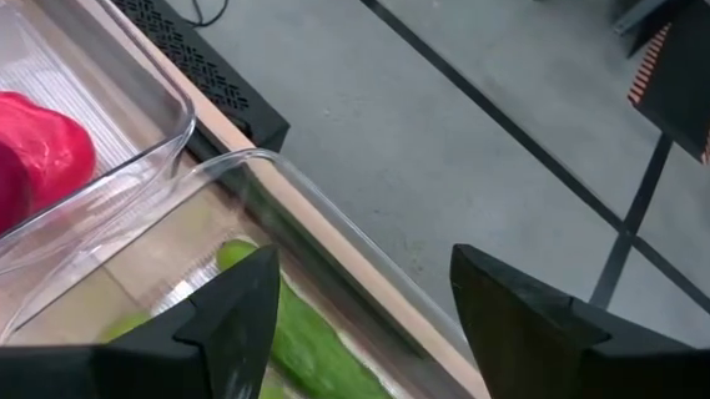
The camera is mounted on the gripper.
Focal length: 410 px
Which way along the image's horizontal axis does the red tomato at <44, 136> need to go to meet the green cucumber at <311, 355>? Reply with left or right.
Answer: right
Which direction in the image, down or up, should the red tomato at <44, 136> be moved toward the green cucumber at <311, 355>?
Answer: down
